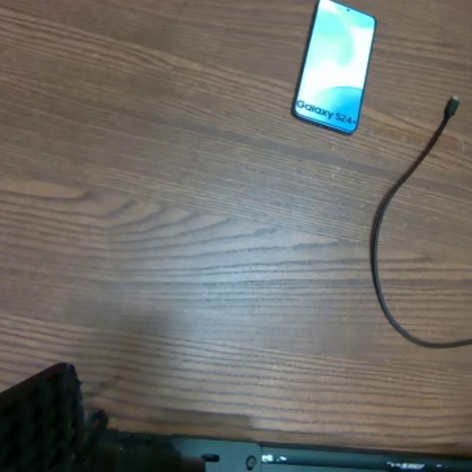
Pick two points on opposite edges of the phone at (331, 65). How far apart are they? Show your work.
True size ~ 7.5 cm
Opposite edges: (304, 59), (367, 73)
Size in pixels = sqrt((367 - 304)**2 + (73 - 59)**2) = 65 px
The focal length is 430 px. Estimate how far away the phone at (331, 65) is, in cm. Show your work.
Depth = focal length * true size / size in pixels = 430 * 7.5 / 65 = 49.6 cm
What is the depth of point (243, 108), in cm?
45.0
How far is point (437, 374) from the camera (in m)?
0.456
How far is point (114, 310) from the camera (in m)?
0.382
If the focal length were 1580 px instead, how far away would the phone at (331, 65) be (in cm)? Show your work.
Depth = focal length * true size / size in pixels = 1580 * 7.5 / 65 = 182.3 cm
